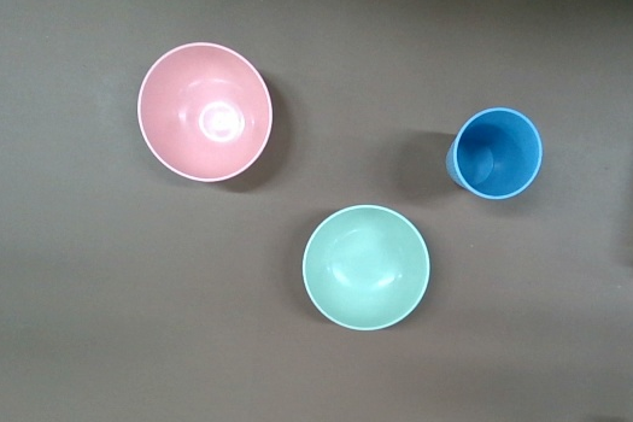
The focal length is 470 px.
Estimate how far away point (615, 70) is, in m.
0.523
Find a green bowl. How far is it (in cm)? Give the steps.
Location: (365, 258)
Edge pixels: (303, 267), (429, 267)
Apparent size = 429 - 303 = 126 px
Real size ≈ 13.6 cm
Distance = focal length × real size / apparent size = 470 × 13.6 / 126 = 50.7 cm
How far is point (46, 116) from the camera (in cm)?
51.8
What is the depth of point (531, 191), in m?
0.542
